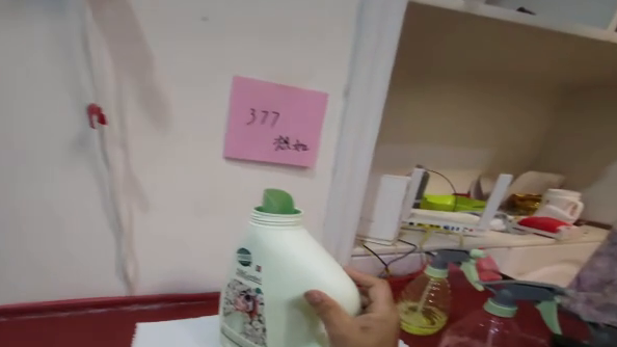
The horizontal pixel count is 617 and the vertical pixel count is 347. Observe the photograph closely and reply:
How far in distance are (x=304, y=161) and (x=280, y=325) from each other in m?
0.324

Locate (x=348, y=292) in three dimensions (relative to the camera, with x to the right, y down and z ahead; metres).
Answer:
(0.041, 0.150, 0.294)

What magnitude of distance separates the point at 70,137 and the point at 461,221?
81.9cm

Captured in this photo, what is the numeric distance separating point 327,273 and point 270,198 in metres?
0.115

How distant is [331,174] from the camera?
1.794 ft

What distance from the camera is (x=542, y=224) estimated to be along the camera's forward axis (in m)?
0.868

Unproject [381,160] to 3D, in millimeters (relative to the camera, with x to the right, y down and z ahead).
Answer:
(245, -50, 1180)

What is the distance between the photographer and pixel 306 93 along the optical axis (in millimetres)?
512

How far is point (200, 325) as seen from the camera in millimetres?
422

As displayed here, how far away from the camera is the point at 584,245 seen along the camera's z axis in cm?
85.0

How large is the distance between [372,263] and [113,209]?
0.463 metres

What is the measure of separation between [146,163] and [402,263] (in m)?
0.523

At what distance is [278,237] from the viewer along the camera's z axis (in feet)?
1.031

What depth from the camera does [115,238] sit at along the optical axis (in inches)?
18.02

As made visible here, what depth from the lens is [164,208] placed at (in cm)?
46.9

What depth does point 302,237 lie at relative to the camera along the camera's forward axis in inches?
12.64

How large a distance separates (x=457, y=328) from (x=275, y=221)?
31.0cm

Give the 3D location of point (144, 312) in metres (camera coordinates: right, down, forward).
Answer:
(-0.267, 0.291, 0.457)
